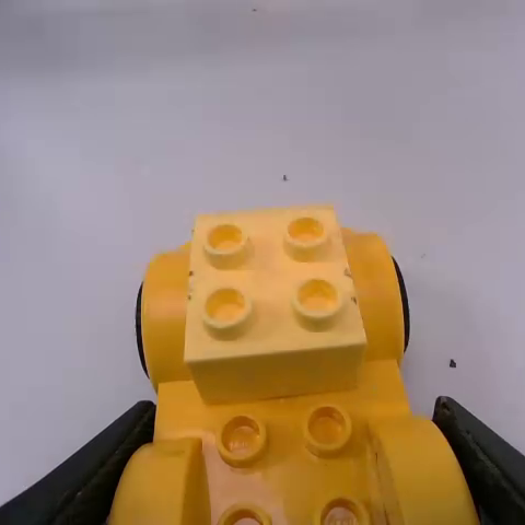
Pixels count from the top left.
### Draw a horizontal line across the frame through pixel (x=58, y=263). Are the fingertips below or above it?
The fingertips appear below pixel (x=58, y=263) in the frame.

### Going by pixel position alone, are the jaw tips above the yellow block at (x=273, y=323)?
No.

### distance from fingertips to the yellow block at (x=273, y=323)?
Looks like 3.2 cm.

